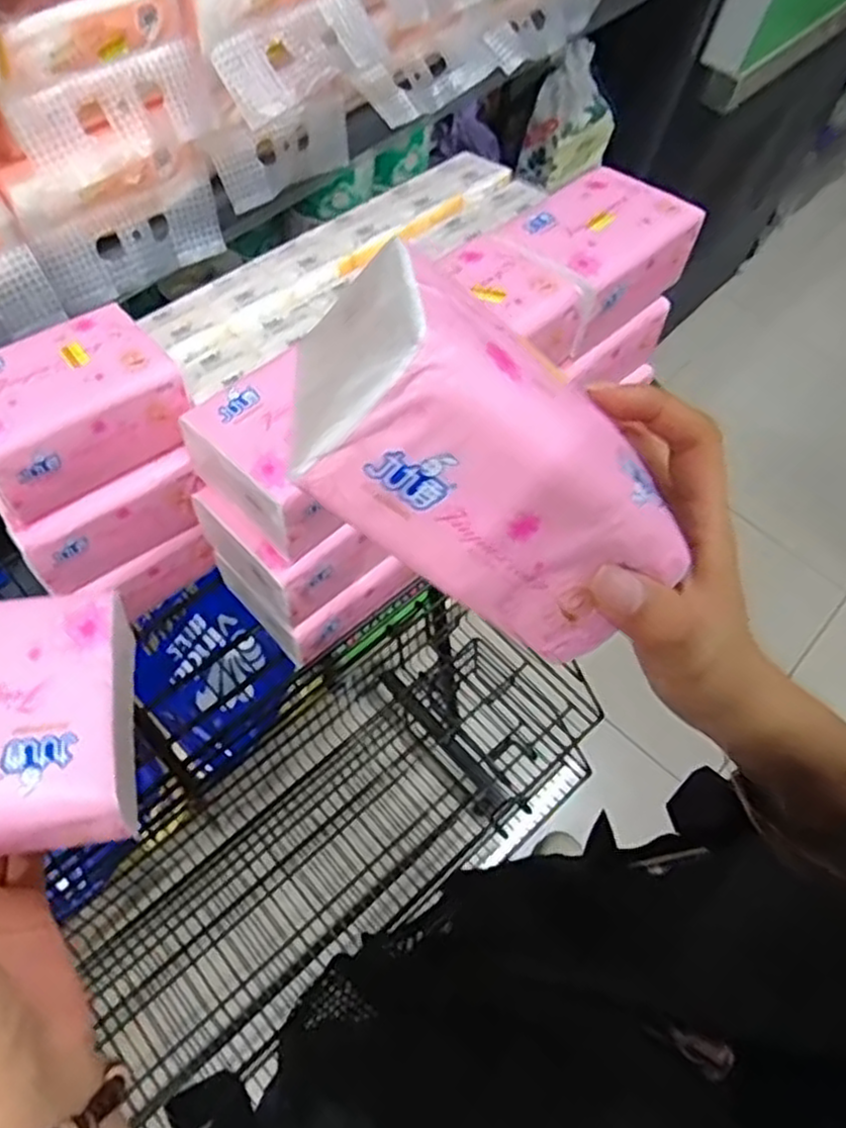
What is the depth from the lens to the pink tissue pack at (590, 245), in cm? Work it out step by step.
Edge pixels: (499, 236), (704, 213)
Real size parallel to the image plane ≈ 13.7 cm
Size in the image = √((704 - 499)² + (236 - 213)²) = 206 px
Focal length ≈ 740 px
Depth = focal length · real size / size in the image = 740 · 13.7 / 206 = 49.2 cm
